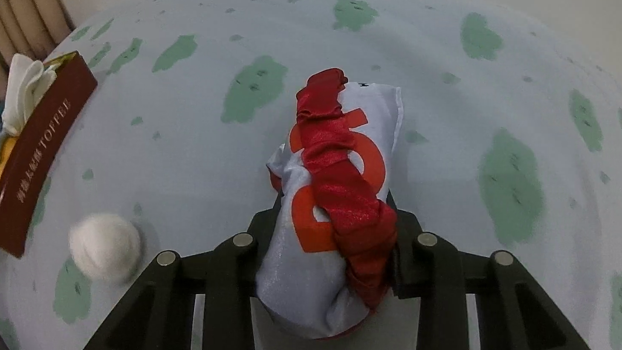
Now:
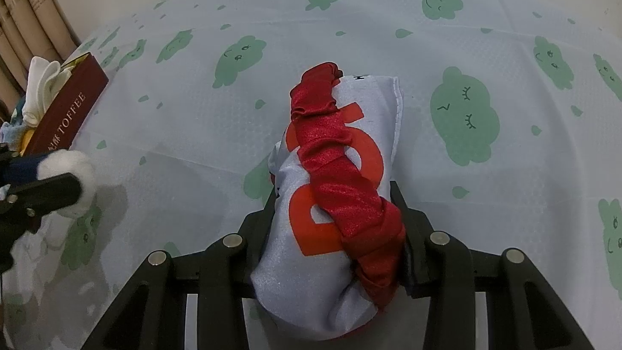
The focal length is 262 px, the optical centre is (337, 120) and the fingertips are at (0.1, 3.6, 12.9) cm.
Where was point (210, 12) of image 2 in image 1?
[217, 15]
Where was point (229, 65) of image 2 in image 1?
[242, 95]
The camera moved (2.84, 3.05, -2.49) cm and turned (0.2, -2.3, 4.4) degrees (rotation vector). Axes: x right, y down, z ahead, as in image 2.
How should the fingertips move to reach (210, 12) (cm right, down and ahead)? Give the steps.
Same point in image 1: (217, 15)
Lens distortion: too large to triangulate
Depth by eye: about 26.9 cm
Right of the camera: about -15.3 cm
Down from the camera: about -13.1 cm
From the fingertips = (right, down, depth) - fingertips = (-15.3, -13.1, 26.9) - (0.1, 3.6, 12.9) = (-15.4, -16.7, 14.0) cm
Is that point where the fingertips would close? no
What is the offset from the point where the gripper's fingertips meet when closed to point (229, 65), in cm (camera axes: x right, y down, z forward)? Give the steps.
Same point in image 1: (242, 95)
Lens distortion: too large to triangulate
Depth by eye: about 19.2 cm
Right of the camera: about -8.6 cm
Down from the camera: about -4.4 cm
From the fingertips = (right, down, depth) - fingertips = (-8.6, -4.4, 19.2) - (0.1, 3.6, 12.9) = (-8.7, -8.0, 6.3) cm
Is that point where the fingertips would close? no
